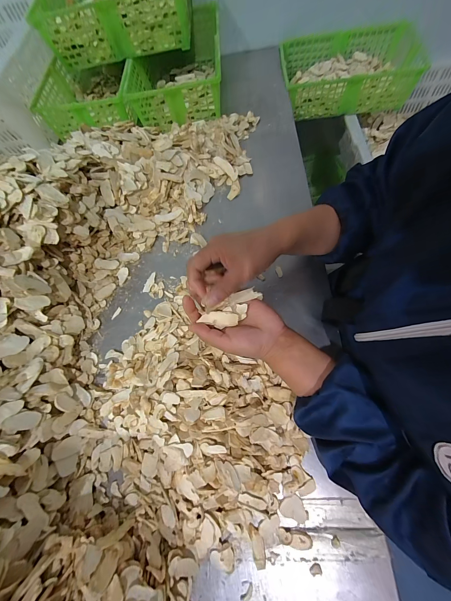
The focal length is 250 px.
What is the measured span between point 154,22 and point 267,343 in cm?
72.1

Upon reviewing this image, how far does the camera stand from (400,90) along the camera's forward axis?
0.672m

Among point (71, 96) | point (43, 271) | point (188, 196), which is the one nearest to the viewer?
point (43, 271)

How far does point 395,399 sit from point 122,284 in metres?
0.450

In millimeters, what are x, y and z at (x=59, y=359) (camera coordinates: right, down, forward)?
(-260, 92, 394)

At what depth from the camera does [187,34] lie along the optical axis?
0.568 meters

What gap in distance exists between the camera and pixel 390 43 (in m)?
0.730

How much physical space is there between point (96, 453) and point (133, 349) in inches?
6.12

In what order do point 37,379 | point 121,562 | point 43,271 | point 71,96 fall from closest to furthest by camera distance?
point 121,562 → point 37,379 → point 43,271 → point 71,96

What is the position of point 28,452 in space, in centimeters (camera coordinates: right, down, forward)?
(-25.7, 19.8, 32.8)

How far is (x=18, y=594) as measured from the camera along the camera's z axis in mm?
241

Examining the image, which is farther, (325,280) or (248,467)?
(325,280)

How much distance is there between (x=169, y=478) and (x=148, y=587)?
0.098 m

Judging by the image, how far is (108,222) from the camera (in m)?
0.489

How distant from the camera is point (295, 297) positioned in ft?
1.429

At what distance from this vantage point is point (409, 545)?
25.3 cm

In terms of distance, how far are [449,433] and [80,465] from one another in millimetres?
436

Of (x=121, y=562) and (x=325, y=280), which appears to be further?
(x=325, y=280)

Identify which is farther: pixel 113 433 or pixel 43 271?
pixel 43 271

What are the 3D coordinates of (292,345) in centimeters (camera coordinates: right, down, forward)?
(9.1, 6.2, 34.1)

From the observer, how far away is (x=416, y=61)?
2.177ft

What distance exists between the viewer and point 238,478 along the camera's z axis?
32.1 centimetres

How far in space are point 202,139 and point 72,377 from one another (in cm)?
52.0
